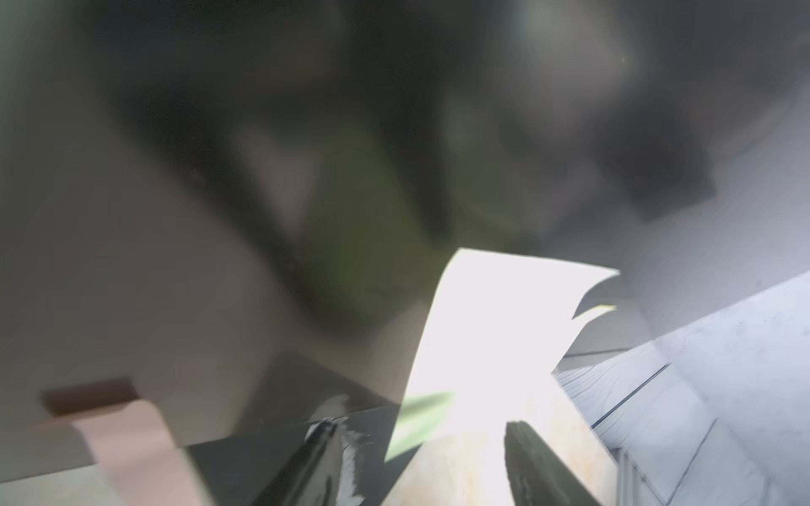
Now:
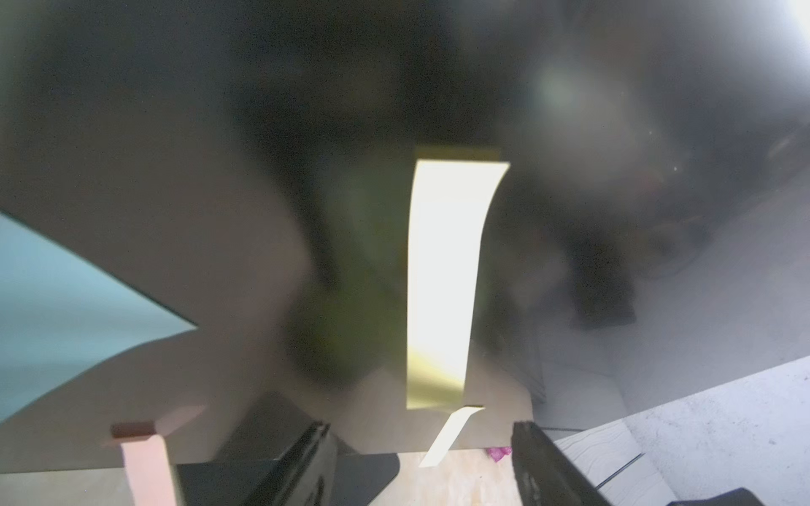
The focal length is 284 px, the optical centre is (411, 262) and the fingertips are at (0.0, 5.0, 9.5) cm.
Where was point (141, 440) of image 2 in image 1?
[111, 412]
